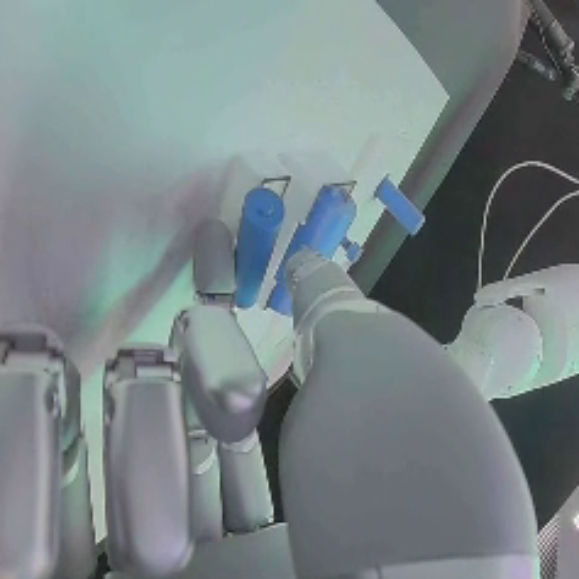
How far off is point <196, 191> from whoever took this picture?
[A] 111 millimeters [B] 54 millimeters [C] 13 millimeters [D] 26 millimeters

A

Relative to the camera, is point <86, 118> nearer than point <504, 353>?
[A] Yes [B] No

A

Guess how far point <516, 164> is from the lens.
[A] 975 millimeters [B] 357 millimeters [C] 590 millimeters

C

Point <394, 152> is it farther from camera than point <184, 191>?
[A] Yes [B] No

A

i need the depth for point <362, 108>
[A] 173 millimeters [B] 364 millimeters

A

What's the straight distance from point <394, 152> over to point <86, 118>?
[A] 243 millimeters [B] 124 millimeters [C] 474 millimeters

A

